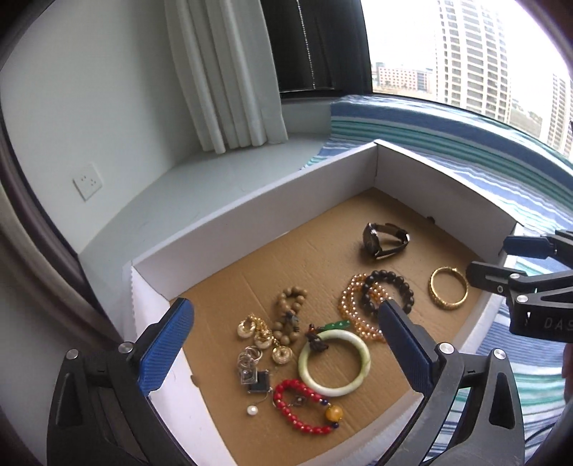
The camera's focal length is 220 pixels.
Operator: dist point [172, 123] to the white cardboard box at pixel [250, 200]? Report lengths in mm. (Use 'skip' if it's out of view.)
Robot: 651
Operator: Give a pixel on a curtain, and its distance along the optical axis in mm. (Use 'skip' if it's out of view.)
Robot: [230, 72], 522 millimetres
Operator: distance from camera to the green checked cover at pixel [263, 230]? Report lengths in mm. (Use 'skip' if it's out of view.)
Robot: skip
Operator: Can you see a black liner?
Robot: Nope.
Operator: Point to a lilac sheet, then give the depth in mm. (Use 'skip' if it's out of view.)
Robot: skip
